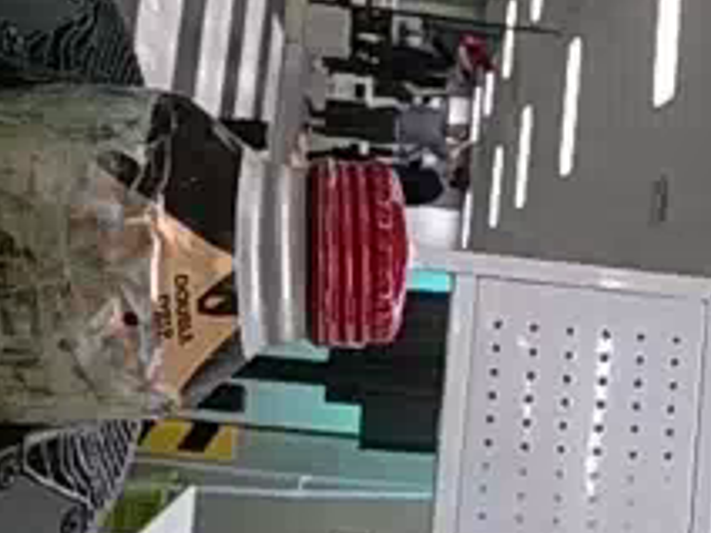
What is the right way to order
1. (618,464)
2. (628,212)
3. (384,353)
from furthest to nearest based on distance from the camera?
1. (628,212)
2. (384,353)
3. (618,464)

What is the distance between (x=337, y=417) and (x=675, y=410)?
1771 millimetres

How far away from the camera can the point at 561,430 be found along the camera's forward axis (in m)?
0.487

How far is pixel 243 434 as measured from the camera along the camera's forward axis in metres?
2.241

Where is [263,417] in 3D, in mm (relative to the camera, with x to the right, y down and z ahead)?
(-274, 456, 2226)

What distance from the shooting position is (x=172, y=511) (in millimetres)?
1545

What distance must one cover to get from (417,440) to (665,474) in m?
1.046

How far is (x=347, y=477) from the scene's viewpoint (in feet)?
7.148

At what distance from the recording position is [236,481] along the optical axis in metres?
2.210

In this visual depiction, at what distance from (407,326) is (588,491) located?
3.342 feet

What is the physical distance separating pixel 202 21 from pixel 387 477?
2.985 metres

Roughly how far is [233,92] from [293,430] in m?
3.261

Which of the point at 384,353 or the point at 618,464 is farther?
the point at 384,353

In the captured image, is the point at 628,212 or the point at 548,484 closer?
the point at 548,484

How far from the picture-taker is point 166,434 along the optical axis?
88.37 inches

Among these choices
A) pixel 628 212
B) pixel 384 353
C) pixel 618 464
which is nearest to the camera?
pixel 618 464

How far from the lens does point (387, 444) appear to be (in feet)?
5.004

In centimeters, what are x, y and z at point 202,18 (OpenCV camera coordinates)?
(-85.3, -140.2, 413.7)

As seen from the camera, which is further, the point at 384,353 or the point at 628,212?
the point at 628,212

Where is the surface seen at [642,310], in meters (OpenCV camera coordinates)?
(0.199, 0.030, 0.490)

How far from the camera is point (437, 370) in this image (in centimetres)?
141.0

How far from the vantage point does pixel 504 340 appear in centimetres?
49.1

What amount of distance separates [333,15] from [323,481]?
17.679 ft
